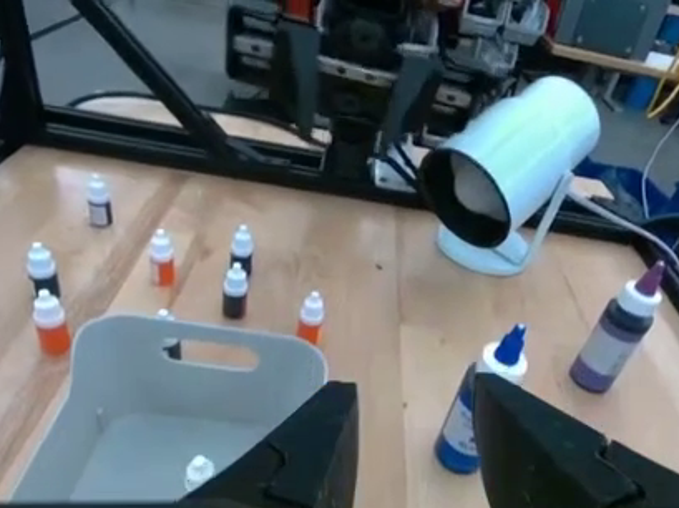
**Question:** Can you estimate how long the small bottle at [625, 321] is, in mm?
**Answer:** 115 mm

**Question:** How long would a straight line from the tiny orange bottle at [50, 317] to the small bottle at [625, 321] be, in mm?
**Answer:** 402 mm

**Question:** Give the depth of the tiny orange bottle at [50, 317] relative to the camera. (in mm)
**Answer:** 356 mm

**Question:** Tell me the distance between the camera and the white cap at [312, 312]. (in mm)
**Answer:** 407 mm

